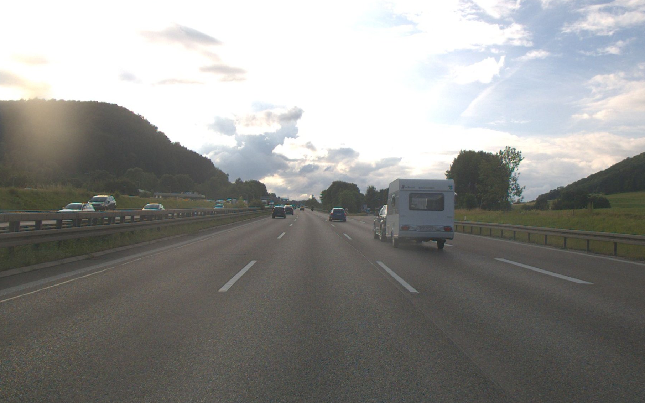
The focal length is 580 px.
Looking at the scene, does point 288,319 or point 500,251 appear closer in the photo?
point 288,319

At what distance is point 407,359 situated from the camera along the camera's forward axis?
19.3ft

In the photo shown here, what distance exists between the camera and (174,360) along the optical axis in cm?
578

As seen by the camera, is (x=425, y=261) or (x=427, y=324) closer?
(x=427, y=324)

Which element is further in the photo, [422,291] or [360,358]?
[422,291]

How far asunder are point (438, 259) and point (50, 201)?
56.6 metres

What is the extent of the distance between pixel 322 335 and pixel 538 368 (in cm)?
253

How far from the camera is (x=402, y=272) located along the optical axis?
45.1 ft

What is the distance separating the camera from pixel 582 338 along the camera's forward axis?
22.6 feet

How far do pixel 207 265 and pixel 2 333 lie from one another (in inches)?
316

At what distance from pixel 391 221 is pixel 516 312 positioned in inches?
562

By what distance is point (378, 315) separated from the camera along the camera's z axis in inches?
322

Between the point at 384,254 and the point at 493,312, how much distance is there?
1039 centimetres

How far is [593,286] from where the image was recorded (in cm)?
1148

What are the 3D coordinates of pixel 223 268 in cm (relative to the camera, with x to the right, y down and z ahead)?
(-246, 158, 1432)

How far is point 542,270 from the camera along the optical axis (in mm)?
14350

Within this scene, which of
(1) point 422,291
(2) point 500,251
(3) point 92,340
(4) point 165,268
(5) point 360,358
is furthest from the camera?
(2) point 500,251

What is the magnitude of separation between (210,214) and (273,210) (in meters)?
30.7

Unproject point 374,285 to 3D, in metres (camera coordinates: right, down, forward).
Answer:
(1.01, 1.57, 11.20)

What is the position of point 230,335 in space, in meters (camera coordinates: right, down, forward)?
(-1.09, 1.52, 6.89)

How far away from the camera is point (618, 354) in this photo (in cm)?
610

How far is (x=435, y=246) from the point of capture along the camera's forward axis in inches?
907

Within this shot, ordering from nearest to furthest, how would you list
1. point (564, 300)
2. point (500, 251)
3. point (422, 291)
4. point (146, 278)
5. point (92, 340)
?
1. point (92, 340)
2. point (564, 300)
3. point (422, 291)
4. point (146, 278)
5. point (500, 251)
